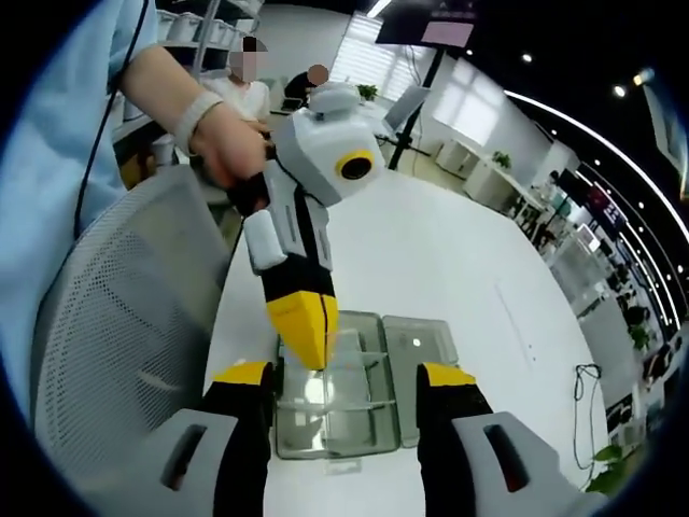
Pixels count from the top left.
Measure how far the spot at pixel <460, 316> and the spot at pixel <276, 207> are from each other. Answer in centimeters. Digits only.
37.3

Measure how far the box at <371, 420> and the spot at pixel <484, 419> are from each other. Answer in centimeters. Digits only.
20.6

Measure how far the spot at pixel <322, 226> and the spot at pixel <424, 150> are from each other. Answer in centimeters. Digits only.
503.4

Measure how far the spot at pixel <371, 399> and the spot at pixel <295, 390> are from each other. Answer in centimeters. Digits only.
8.8

